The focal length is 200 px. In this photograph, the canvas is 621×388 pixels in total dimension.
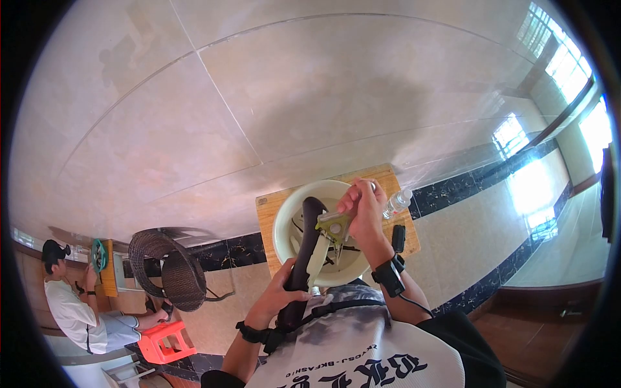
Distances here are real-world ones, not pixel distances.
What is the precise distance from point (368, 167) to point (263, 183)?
439mm

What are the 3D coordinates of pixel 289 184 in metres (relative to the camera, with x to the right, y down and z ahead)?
(-0.094, -0.033, 0.789)

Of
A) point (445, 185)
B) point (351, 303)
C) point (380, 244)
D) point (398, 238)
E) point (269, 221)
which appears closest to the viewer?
point (380, 244)

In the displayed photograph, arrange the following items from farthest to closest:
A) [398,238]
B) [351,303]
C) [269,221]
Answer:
[269,221] > [398,238] > [351,303]

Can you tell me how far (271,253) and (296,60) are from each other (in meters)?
0.67

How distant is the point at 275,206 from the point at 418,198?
52.09 inches

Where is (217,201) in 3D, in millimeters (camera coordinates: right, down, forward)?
(-405, 38, 779)

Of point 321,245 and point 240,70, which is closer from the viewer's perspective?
point 240,70

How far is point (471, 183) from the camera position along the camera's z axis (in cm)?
162.5

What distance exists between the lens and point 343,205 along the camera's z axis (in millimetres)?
398

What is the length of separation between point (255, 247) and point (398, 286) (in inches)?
54.22

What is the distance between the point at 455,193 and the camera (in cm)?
159.0

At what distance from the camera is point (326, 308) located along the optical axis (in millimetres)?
434

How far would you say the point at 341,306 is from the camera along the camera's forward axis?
42.8 centimetres

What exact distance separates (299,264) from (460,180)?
80.04 inches

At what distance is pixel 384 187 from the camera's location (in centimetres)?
81.9

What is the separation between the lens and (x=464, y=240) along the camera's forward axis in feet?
4.65

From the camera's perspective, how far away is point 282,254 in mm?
618

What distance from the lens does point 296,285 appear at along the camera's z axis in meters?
0.40

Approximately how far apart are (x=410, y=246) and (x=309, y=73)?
723mm

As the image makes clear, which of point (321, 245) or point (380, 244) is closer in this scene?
point (380, 244)

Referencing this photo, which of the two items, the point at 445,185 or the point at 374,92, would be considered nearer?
the point at 374,92

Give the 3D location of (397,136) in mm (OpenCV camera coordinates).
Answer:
(297, -196, 635)
